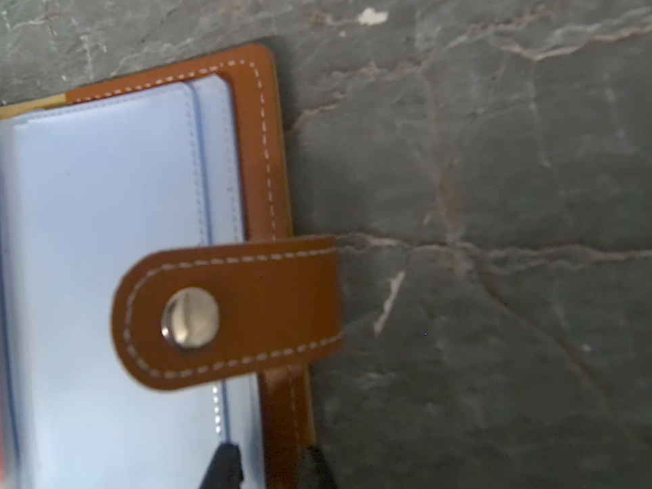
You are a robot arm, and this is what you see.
Input: Estimate, in the real 3D scene, the distance from the spot at pixel (475, 291) to the spot at pixel (53, 123).
Output: It's about 4 inches.
Input: Estimate, in the real 3D scene, the distance from the spot at pixel (521, 373) to the spot at pixel (155, 460).
Output: It's about 3 inches.
Input: Tell me the distance from the viewpoint to the spot at pixel (475, 291).
Output: I'd estimate 4 inches.
Input: How far does the spot at pixel (53, 123) lie from the point of view of this shot?
Output: 4 inches or so.
